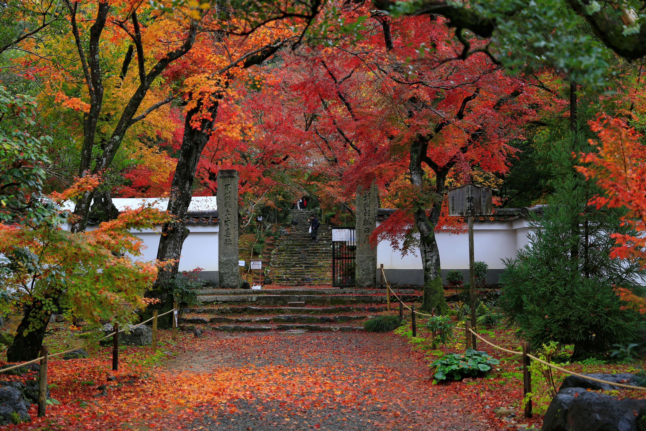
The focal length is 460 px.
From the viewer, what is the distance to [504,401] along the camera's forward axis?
5348 mm

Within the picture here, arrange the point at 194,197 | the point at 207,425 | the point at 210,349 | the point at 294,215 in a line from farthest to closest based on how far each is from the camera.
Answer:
1. the point at 294,215
2. the point at 194,197
3. the point at 210,349
4. the point at 207,425

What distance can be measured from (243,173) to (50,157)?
26.1 ft

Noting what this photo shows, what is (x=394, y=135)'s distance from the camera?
34.8ft

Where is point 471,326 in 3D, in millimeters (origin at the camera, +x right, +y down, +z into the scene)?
(2862, 2137, 8859)

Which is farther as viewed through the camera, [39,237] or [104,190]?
[104,190]

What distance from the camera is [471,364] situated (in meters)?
6.52

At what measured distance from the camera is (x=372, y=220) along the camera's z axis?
50.2 ft

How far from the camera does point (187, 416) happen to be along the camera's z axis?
16.8ft

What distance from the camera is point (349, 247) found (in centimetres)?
1656

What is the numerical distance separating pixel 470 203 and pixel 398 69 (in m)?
2.80

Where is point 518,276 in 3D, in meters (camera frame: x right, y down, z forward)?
(3.10, 0.97, 7.30)

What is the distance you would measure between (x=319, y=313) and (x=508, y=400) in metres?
7.86

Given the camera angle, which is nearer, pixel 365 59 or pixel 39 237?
pixel 39 237

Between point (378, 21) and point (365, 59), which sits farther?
point (378, 21)

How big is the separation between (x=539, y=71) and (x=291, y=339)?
7.72 meters

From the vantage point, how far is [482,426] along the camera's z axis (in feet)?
15.6

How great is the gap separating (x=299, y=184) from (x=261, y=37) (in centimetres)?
1163

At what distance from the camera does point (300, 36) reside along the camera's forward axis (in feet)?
15.2

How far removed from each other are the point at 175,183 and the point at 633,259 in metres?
8.54

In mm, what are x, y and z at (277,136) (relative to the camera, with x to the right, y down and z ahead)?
(-1720, -3006, 17531)

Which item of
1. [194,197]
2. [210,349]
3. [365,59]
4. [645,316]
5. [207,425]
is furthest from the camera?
[194,197]

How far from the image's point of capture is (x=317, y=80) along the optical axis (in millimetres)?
12547
